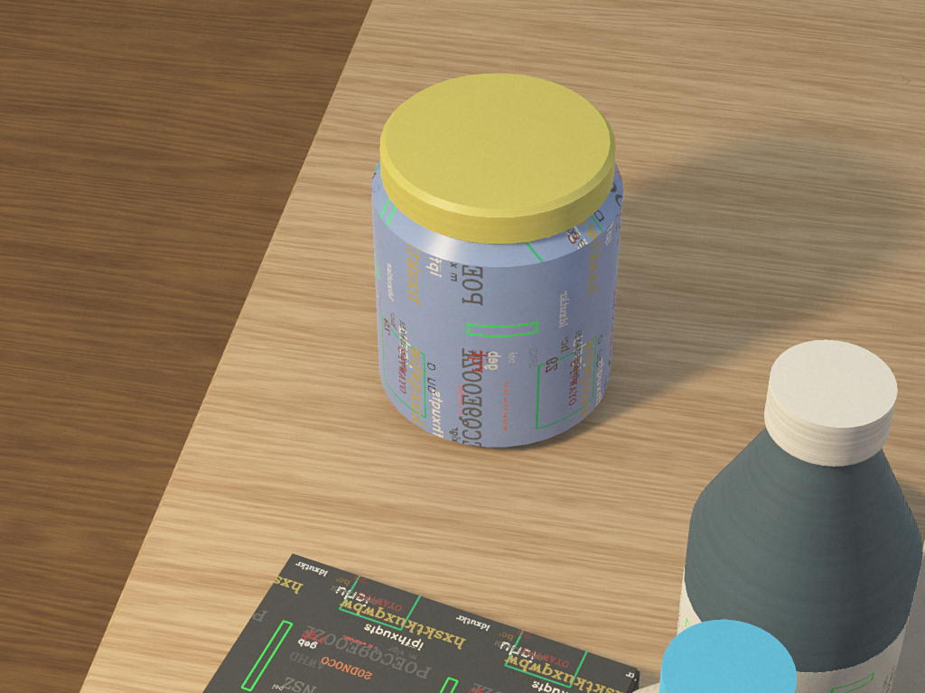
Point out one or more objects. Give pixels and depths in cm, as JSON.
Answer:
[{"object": "bottle", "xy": [813, 525], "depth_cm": 46.6}]

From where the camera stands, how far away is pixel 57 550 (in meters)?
1.67

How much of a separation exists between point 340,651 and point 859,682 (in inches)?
6.96

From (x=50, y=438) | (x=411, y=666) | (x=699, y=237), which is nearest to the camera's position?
(x=411, y=666)

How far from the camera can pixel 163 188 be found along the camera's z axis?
2042 millimetres

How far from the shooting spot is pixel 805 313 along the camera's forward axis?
0.75 metres

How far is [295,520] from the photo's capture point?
66.9 centimetres

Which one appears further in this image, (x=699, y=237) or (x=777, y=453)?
(x=699, y=237)

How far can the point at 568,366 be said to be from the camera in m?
0.67

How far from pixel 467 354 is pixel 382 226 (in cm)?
5.2

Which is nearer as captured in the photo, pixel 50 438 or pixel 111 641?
pixel 111 641

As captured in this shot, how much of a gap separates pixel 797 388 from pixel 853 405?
14 mm

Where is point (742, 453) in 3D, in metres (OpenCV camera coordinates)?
(0.071, 0.027, 0.486)

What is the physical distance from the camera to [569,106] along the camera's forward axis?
2.161 ft

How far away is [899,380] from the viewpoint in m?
0.72

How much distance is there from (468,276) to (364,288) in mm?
132

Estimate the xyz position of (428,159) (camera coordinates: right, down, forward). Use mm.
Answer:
(-11, -62, 637)

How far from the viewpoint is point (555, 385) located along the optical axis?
67.3 cm
